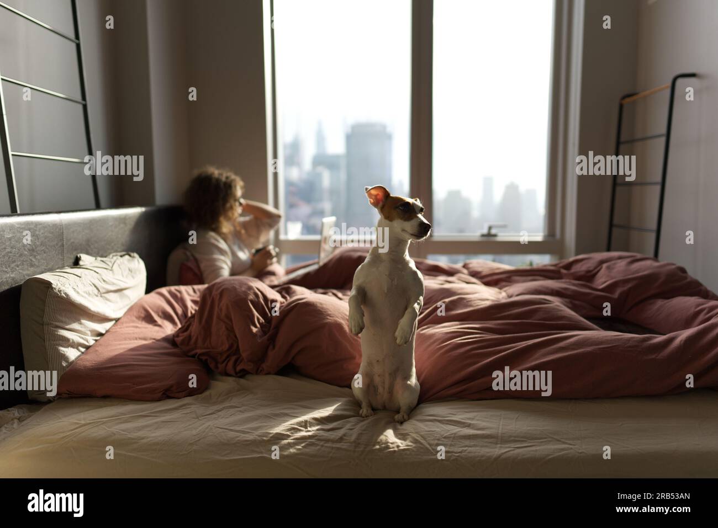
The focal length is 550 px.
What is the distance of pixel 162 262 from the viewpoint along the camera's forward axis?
8.73ft

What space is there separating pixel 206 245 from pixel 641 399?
2071 mm

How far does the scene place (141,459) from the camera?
1208 millimetres

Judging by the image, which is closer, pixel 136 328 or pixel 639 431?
pixel 639 431

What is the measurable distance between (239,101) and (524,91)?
1.94 metres

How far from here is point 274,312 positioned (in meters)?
1.75

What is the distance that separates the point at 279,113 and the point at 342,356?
2.64 m

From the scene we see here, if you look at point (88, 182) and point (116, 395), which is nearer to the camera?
point (116, 395)

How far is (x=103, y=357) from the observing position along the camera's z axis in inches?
61.2

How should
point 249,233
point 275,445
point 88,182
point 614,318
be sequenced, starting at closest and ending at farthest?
1. point 275,445
2. point 614,318
3. point 88,182
4. point 249,233

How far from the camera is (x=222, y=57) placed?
3.60 m

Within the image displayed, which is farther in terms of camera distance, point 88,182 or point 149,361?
point 88,182

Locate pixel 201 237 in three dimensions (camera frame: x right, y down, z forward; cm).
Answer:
(-80, -14, 283)

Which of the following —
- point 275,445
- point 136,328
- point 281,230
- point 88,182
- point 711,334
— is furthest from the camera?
point 281,230

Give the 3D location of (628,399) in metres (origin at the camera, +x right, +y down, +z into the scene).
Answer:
(0.67, 0.34, 1.38)

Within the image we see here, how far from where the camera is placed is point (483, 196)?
3.91 meters

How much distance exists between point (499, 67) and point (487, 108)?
29 centimetres

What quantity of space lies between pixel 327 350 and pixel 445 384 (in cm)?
35

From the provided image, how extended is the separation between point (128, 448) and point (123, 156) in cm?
224

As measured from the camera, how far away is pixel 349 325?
4.10 ft

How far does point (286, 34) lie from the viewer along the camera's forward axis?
3.82 meters

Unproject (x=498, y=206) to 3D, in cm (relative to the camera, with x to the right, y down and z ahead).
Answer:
(99, -41, 392)

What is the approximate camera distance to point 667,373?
1396 millimetres
